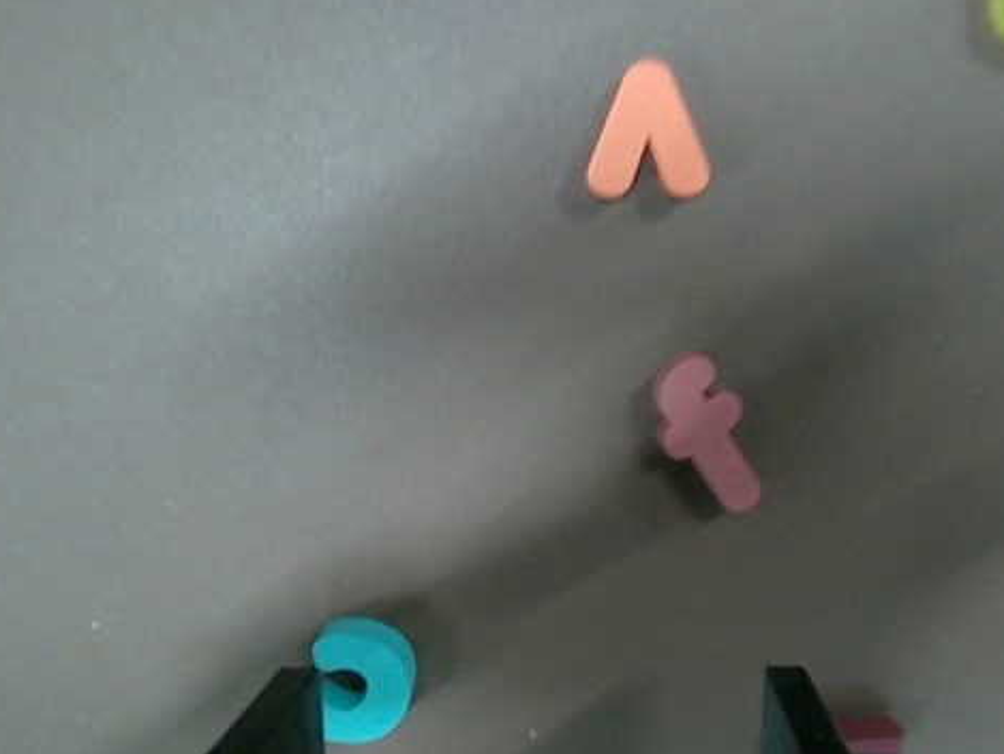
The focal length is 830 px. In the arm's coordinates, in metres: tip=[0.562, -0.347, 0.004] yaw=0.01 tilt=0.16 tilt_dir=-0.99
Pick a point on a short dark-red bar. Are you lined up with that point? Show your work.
Short dark-red bar: at (870, 733)
Where the gripper would land: (541, 659)
Gap right in the picture ≈ 0.072 m
Gap up in the picture ≈ -0.022 m
Picture right, in the arm's axes = (cos(yaw), sin(yaw)) = (cos(0.01), sin(0.01)) = (1.000, 0.010)
Picture up, in the arm's axes = (-sin(yaw), cos(yaw)) = (-0.010, 1.000)
Move = gap right * picture right + gap up * picture up = 0.072 * (1.000, 0.010) + (-0.022) * (-0.010, 1.000) = (0.072, -0.021) m
Goal = tip + move = (0.562, -0.347) + (0.072, -0.021) = (0.634, -0.368) m
Length of the move = sqrt(0.072^2 + (-0.021)^2) = 0.075 m
Lined up (within 0.02 m)? 0.075 >= 0.02, so no
